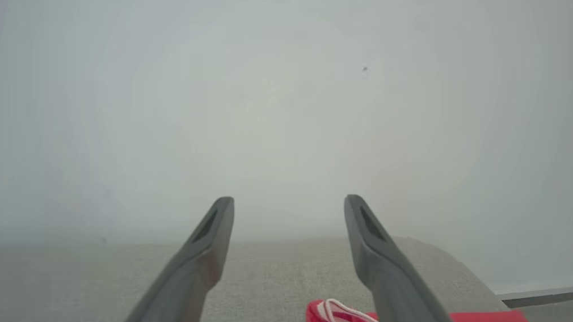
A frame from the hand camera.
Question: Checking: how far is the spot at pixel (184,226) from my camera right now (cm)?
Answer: 47.3

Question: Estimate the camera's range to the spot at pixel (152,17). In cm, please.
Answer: 38.5

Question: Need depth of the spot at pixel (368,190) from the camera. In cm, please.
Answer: 47.3

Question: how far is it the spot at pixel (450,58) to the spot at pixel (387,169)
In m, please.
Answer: 0.185

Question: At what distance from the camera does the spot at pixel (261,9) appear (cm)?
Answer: 38.8

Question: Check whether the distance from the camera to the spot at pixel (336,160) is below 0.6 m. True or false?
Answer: true

